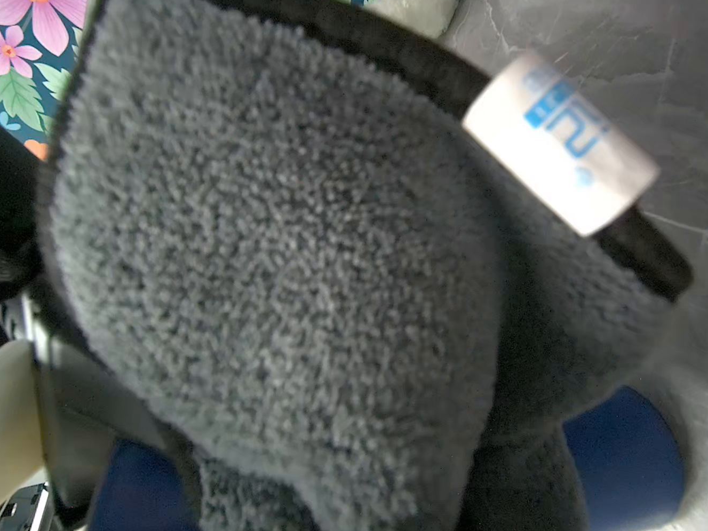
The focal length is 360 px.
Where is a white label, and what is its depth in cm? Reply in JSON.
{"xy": [532, 121], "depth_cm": 5.4}
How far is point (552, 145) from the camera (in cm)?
5.4
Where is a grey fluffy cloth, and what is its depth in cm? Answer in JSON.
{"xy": [336, 230], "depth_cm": 5.3}
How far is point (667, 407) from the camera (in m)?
0.18
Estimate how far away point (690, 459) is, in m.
0.17
